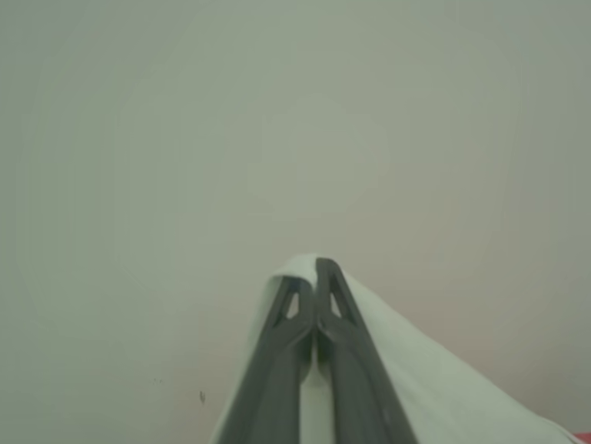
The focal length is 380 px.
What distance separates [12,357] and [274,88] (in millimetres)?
272

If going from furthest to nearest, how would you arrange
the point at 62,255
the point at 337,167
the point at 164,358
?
the point at 337,167
the point at 164,358
the point at 62,255

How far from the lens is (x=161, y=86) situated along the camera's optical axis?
11.77 inches

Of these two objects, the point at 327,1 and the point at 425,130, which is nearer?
the point at 327,1

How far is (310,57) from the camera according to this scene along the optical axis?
1.074 feet

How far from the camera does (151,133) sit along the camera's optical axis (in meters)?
0.301

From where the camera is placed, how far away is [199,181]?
0.317 metres

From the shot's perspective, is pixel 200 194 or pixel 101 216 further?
pixel 200 194

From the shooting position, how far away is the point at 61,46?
0.269 m

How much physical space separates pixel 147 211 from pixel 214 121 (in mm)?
91

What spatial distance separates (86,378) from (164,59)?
0.238 m

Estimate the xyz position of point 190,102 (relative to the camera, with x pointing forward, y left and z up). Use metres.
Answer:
(0.306, 0.083, 0.094)

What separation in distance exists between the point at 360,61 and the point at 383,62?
0.022 metres

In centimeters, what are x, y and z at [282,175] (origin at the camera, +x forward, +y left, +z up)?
(34.2, 1.1, 4.1)

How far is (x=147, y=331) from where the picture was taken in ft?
0.839

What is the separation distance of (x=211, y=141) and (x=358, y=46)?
0.153 m

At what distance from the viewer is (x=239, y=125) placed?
319 millimetres

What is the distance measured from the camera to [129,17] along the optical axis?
284 millimetres

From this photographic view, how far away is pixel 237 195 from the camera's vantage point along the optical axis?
33.1 centimetres

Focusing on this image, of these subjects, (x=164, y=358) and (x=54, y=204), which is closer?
(x=54, y=204)

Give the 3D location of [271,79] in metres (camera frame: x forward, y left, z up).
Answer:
(0.321, 0.019, 0.117)

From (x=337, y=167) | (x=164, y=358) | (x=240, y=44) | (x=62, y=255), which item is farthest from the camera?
(x=337, y=167)

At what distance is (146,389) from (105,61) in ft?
0.788
